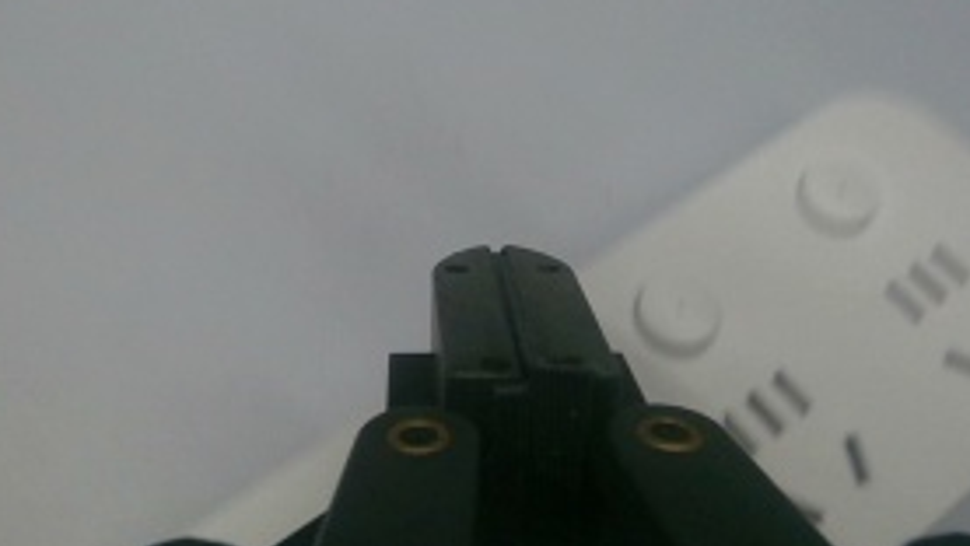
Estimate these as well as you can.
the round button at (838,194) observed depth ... 15 cm
